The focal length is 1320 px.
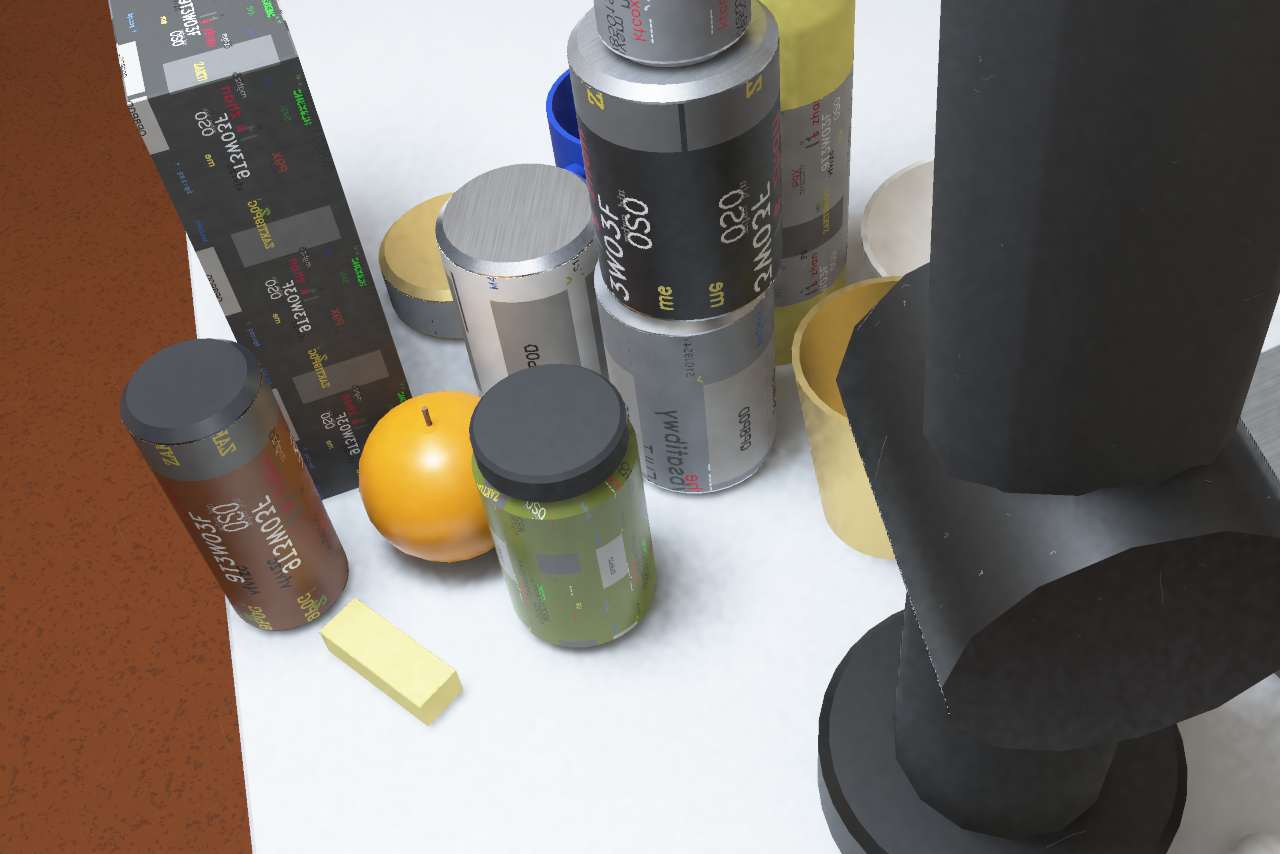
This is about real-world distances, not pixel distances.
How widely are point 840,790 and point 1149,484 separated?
0.674ft

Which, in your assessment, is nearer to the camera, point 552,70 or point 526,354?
point 526,354

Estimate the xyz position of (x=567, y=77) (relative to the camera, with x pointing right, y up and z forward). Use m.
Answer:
(-0.037, 0.176, 0.664)

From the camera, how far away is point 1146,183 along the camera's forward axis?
0.234m

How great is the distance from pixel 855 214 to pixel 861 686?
1.021 ft

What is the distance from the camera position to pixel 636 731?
525mm

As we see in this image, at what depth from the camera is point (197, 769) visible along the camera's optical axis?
133.2 cm

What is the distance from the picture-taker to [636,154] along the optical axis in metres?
0.454

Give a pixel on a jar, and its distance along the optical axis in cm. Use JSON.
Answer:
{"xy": [565, 503], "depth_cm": 47.9}

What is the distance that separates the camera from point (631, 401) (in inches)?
22.21

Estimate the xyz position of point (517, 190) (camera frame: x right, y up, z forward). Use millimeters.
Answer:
(-54, 104, 580)

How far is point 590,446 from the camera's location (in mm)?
474

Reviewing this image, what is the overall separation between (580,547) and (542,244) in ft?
0.452

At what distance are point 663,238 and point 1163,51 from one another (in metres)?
0.278

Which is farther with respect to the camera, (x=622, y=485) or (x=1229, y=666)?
(x=622, y=485)

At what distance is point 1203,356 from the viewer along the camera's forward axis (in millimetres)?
271

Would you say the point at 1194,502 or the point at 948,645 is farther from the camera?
the point at 948,645

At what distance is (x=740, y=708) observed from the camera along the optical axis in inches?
20.77
